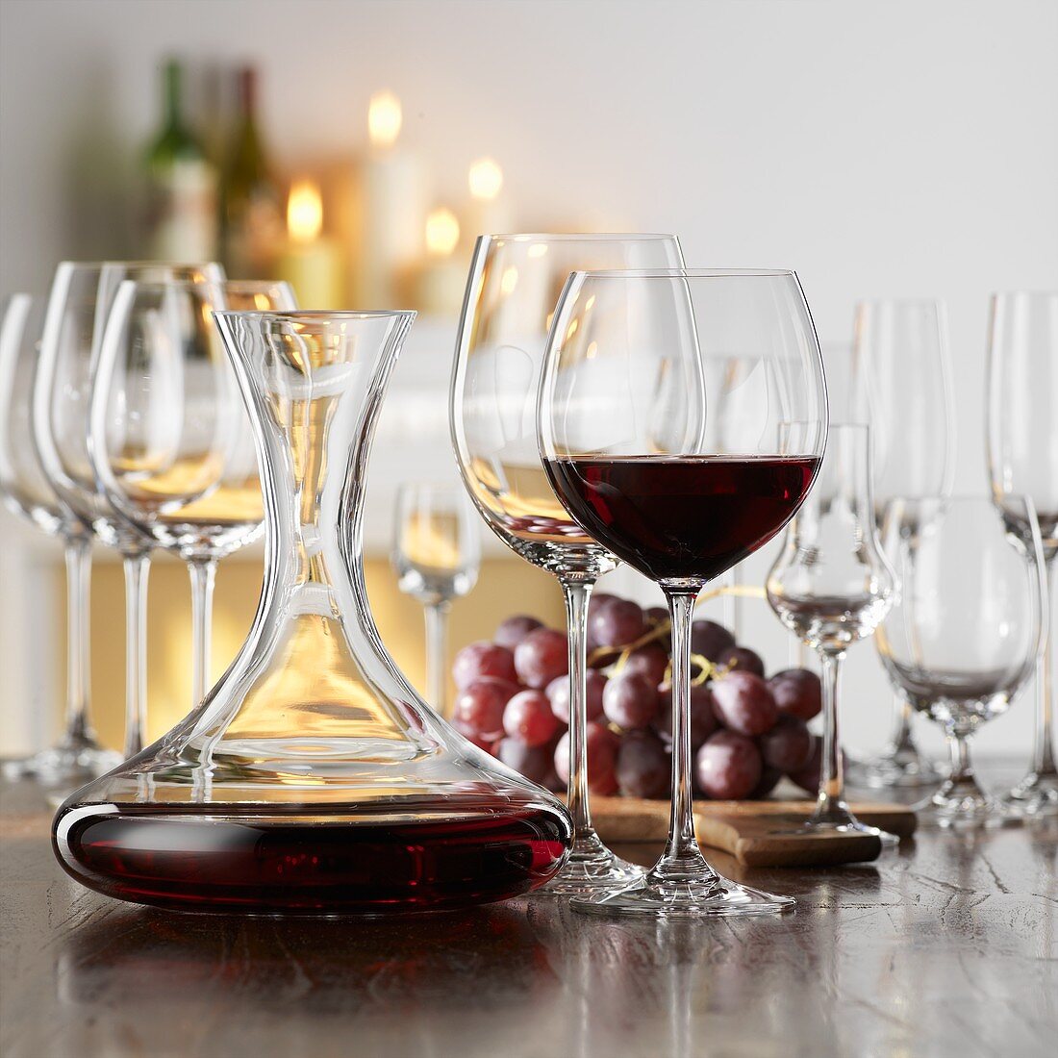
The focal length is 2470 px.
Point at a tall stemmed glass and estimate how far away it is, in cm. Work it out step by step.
Pixel: (516, 457)
Edges: (520, 235), (573, 891)
Apparent span = sqrt((573 - 520)^2 + (891 - 235)^2) = 658 px
Real span: about 24.1 cm
Distance = focal length * real span / apparent span = 2470 * 24.1 / 658 = 90.5 cm
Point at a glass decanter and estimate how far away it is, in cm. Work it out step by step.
Pixel: (311, 697)
Edges: (311, 913), (315, 313)
Apparent span = sqrt((315 - 311)^2 + (913 - 313)^2) = 600 px
Real span: about 20.5 cm
Distance = focal length * real span / apparent span = 2470 * 20.5 / 600 = 84.4 cm
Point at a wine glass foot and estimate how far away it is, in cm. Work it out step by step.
Pixel: (681, 899)
Edges: (569, 901), (792, 899)
Apparent span = sqrt((792 - 569)^2 + (901 - 899)^2) = 223 px
Real span: about 7.6 cm
Distance = focal length * real span / apparent span = 2470 * 7.6 / 223 = 84.2 cm
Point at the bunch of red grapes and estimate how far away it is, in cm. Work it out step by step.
Pixel: (639, 708)
Edges: (455, 679), (817, 740)
Apparent span = sqrt((817 - 455)^2 + (740 - 679)^2) = 367 px
Real span: about 16.2 cm
Distance = focal length * real span / apparent span = 2470 * 16.2 / 367 = 109.0 cm
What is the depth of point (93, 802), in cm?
84.6
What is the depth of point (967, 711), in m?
1.09
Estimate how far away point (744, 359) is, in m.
0.85
